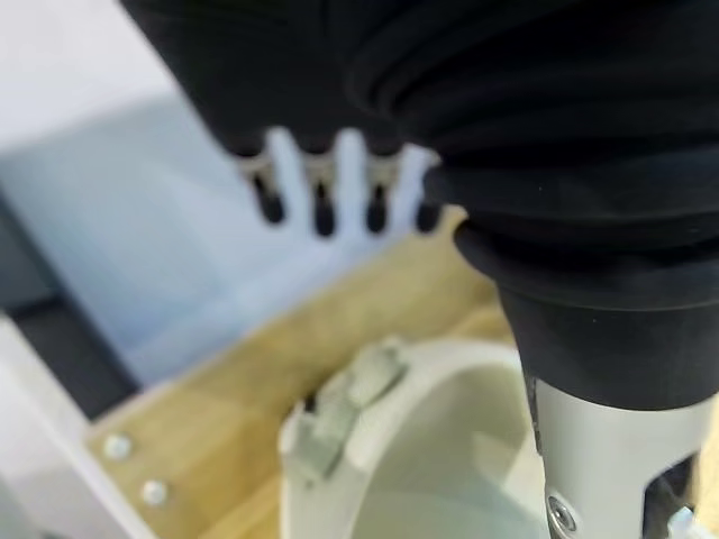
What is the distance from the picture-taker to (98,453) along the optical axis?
0.23 metres

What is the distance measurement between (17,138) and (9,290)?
10.8 cm

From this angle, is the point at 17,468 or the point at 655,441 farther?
the point at 17,468

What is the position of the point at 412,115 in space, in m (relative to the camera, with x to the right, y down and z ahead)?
(0.009, -0.034, 0.069)

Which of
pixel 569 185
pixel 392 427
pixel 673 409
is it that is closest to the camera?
pixel 569 185

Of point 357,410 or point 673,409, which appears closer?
point 673,409

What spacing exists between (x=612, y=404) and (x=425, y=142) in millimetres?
73

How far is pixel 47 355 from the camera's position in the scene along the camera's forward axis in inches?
9.90

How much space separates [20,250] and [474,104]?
0.33m

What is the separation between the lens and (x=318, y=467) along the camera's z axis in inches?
7.97

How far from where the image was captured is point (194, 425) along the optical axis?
0.844 feet

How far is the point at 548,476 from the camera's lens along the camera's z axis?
0.11m

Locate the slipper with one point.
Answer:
(427, 450)

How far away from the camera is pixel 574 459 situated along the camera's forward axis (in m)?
0.10

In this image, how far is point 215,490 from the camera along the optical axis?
26.7cm

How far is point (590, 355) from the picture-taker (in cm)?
7.8

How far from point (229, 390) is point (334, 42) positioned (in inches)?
9.97

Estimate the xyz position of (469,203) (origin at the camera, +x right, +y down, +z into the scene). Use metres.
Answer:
(0.020, -0.017, 0.070)
